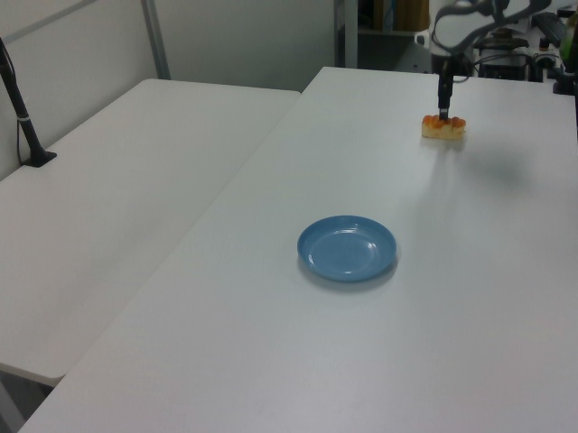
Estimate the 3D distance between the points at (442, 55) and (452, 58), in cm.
2.9
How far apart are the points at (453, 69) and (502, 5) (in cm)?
27.9
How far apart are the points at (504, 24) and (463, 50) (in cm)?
10.6
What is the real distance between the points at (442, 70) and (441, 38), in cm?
17.5
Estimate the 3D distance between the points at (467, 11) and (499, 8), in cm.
7.0
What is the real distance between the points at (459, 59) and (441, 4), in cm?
14.8
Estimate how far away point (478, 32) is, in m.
1.120
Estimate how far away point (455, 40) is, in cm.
115.2
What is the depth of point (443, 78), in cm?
135.0
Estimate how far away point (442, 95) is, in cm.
134.4
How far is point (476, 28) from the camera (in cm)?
111.6
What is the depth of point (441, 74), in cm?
134.5
